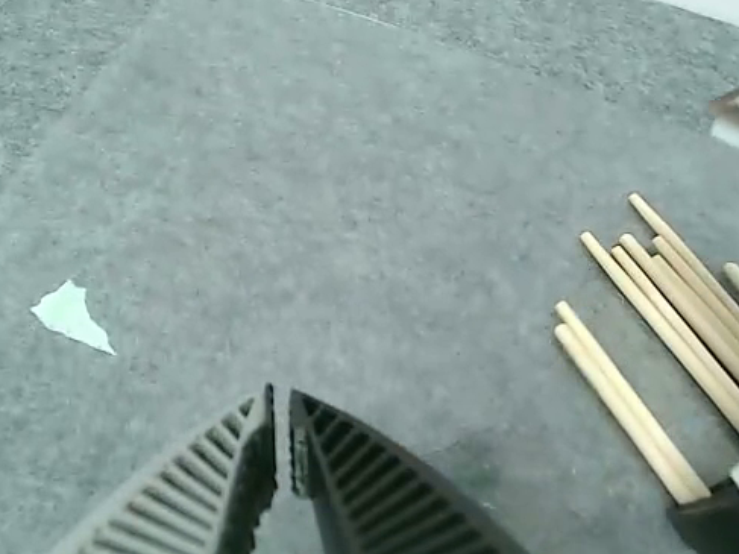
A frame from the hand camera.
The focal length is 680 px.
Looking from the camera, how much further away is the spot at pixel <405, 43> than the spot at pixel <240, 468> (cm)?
24.2

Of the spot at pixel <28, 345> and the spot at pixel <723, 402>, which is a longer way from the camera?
spot at pixel <723, 402>

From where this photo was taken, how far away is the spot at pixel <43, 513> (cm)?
19.0

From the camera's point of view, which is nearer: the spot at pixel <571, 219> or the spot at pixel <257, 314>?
spot at pixel <257, 314>

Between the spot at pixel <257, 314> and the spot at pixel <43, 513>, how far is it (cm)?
9.1

